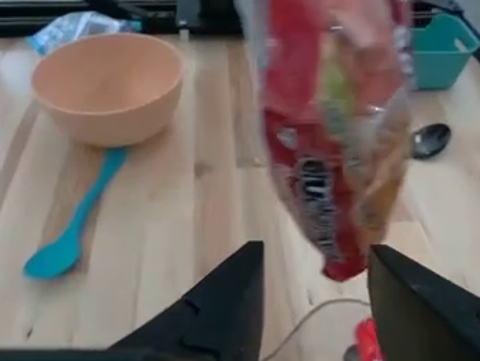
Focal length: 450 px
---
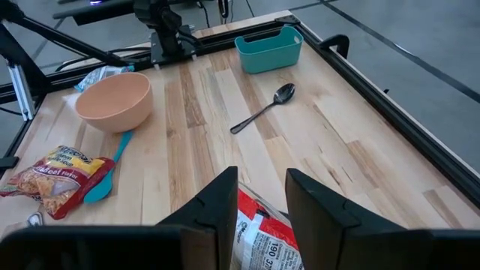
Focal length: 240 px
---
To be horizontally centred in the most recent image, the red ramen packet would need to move right.
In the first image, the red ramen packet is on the right.
